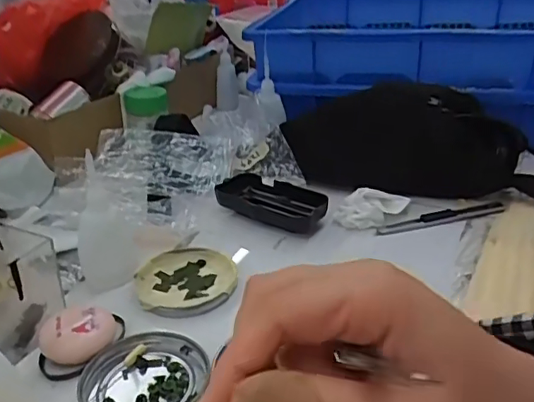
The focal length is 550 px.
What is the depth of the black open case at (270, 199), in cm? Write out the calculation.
Opposite edges: (217, 184), (322, 218)
True size ≈ 10.7 cm
Apparent size = √((322 - 217)² + (218 - 184)²) = 110 px
Distance from the camera = focal length · true size / apparent size = 550 · 10.7 / 110 = 53.5 cm
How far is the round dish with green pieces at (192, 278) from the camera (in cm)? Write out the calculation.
Opposite edges: (135, 289), (238, 274)
True size ≈ 8.3 cm
Apparent size = √((238 - 135)² + (289 - 274)²) = 104 px
Distance from the camera = focal length · true size / apparent size = 550 · 8.3 / 104 = 43.9 cm
